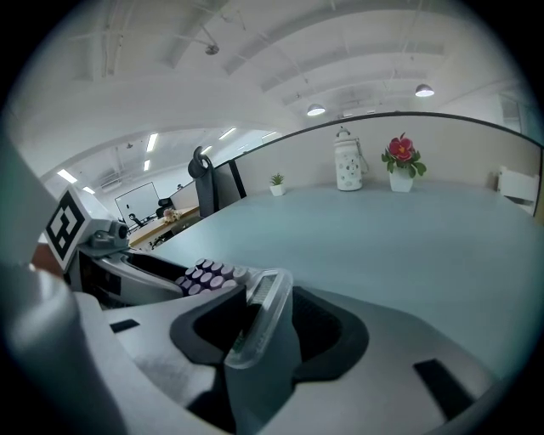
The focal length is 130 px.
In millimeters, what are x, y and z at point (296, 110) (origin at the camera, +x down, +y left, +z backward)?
(-4300, -942, -4013)

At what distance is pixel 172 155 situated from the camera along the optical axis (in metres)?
3.526

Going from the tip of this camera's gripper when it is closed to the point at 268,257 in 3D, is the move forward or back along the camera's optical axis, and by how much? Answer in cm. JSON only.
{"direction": "forward", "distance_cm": 10.1}

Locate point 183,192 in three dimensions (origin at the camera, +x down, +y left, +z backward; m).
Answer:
(-0.347, 1.044, -1.318)

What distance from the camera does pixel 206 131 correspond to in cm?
366.2

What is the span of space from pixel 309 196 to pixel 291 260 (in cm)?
28.7

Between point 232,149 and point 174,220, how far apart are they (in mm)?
5490

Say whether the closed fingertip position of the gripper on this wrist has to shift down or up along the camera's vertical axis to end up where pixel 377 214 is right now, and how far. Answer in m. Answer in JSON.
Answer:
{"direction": "up", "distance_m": 0.068}

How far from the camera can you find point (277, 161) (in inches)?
23.12

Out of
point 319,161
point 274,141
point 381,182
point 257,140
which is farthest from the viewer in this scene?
point 257,140

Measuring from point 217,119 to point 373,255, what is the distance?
331.5cm

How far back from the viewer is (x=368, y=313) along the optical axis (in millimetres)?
88

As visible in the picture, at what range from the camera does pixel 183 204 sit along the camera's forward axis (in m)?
1.456

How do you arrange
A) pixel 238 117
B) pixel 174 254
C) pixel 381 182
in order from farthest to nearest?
pixel 238 117 → pixel 381 182 → pixel 174 254

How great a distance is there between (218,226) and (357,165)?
47.2 cm

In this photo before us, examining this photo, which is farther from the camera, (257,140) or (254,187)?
(257,140)

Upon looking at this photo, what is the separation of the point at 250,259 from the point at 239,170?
2.222 feet

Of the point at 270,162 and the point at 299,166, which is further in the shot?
the point at 270,162

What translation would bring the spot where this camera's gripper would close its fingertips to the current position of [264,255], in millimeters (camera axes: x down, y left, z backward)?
(5, 5, -110)

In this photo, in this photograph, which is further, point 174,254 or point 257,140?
point 257,140

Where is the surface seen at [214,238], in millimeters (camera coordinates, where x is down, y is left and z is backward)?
(45, 157, -334)

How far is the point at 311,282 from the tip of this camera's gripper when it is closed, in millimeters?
69

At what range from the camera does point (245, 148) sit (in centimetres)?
505.9

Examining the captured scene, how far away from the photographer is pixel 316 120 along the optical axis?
169.51 inches

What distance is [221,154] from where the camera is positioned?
209.61 inches

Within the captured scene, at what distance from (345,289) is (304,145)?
1.779 feet

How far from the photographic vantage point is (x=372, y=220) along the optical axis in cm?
20.7
